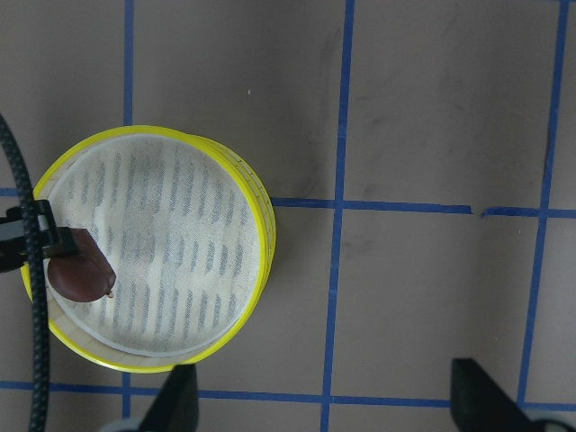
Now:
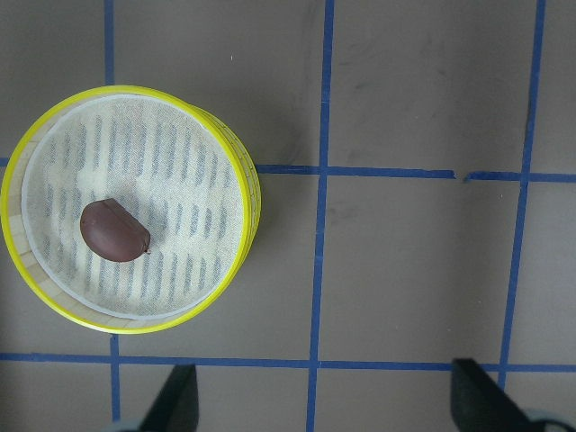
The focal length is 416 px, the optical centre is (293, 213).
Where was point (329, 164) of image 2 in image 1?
[345, 198]
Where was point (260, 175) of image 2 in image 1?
[275, 208]
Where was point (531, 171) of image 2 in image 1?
[550, 207]
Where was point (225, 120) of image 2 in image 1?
[241, 153]
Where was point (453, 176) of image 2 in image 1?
[470, 212]
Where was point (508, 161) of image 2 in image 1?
[526, 197]
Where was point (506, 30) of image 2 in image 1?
[524, 66]
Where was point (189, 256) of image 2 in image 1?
[204, 292]
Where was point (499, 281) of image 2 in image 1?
[516, 318]
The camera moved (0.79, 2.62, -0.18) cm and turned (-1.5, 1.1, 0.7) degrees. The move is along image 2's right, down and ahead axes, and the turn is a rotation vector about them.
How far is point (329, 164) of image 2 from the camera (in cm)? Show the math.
In image 1: (345, 198)
Lens distortion: small
With the camera's turn undone = (345, 198) rotated by (1.5, -1.1, -0.7) degrees = (337, 187)
Parallax in y = 187 − 164 = 23 px
Pixels from centre = 187 − 213 = -26 px
Depth = (focal length × move down − pixels from centre × move ahead) / parallax = (416 × 2.62 − (-26) × (-0.18)) / 23 = (1089.92 − 4.68) / 23 = 1085.24 / 23 = 47.2 cm
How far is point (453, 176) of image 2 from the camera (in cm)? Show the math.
In image 1: (470, 212)
Lens distortion: small
With the camera's turn undone = (470, 212) rotated by (1.5, -1.1, -0.7) degrees = (461, 199)
Parallax in y = 199 − 176 = 23 px
Pixels from centre = 199 − 213 = -14 px
Depth = (focal length × move down − pixels from centre × move ahead) / parallax = (416 × 2.62 − (-14) × (-0.18)) / 23 = (1089.92 − 2.52) / 23 = 1087.4 / 23 = 47.3 cm
